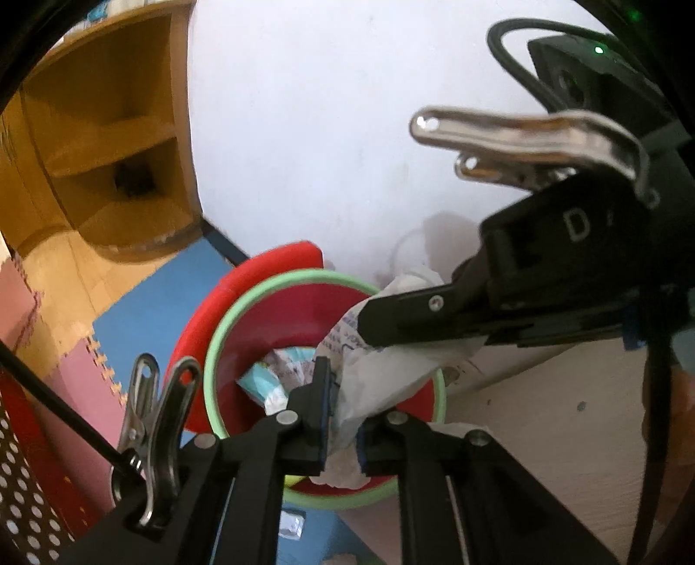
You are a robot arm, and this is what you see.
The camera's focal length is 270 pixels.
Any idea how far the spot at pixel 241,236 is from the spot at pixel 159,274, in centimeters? 44.6
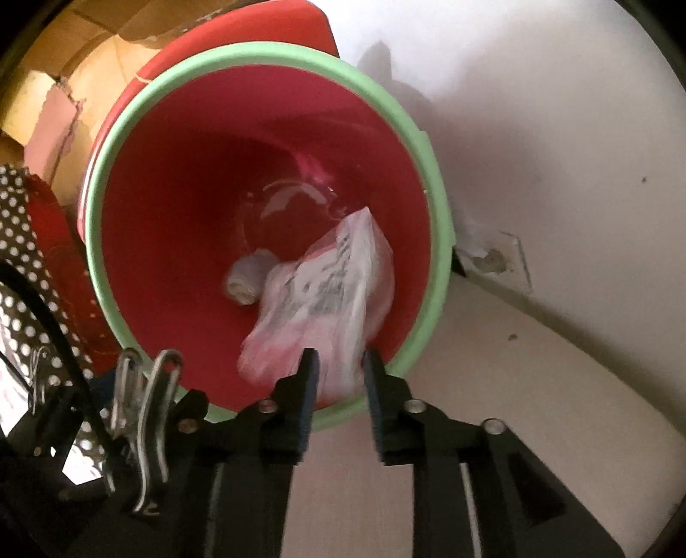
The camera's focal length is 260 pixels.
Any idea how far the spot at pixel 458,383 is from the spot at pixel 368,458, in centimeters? 14.3
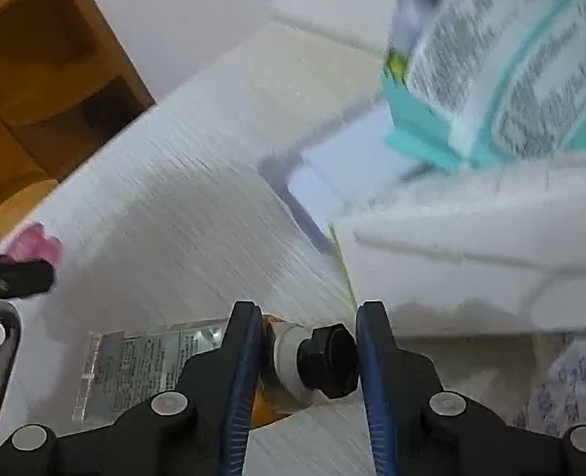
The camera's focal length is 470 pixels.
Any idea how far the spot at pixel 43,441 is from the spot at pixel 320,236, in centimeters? 17.9
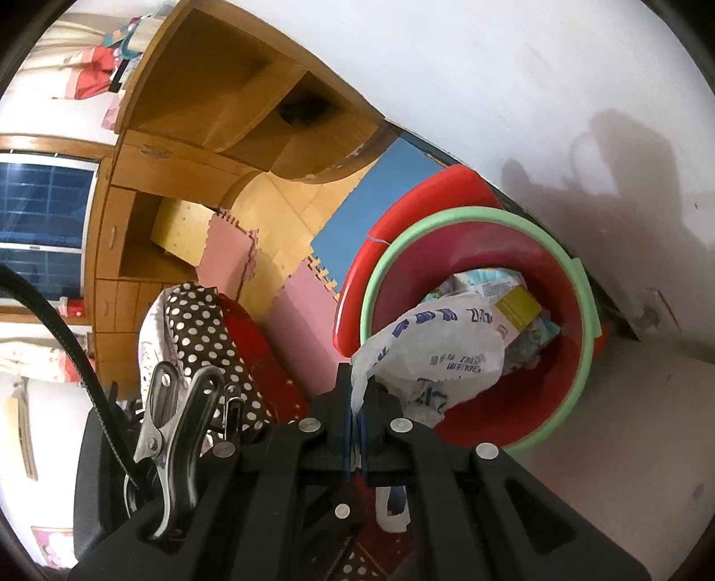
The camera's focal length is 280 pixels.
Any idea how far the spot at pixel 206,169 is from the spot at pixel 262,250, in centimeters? 51.5
